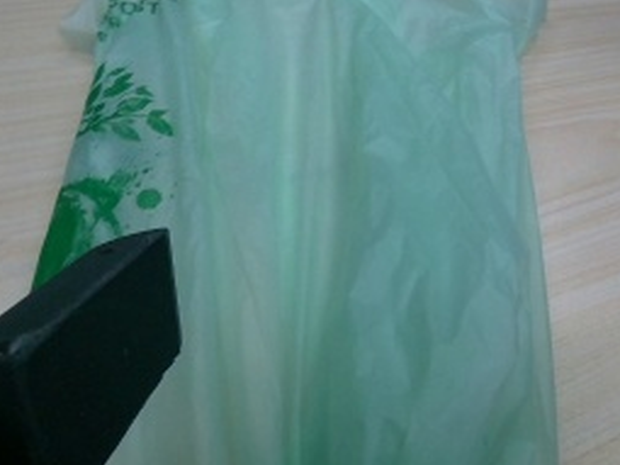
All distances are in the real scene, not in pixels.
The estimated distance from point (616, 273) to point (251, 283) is 12.2 centimetres.
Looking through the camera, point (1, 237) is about 18.8 centimetres away.
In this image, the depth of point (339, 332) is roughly 15.3 centimetres.
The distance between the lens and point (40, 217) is 19.2 centimetres.
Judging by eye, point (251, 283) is 16.7 centimetres from the camera.
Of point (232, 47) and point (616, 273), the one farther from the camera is point (232, 47).
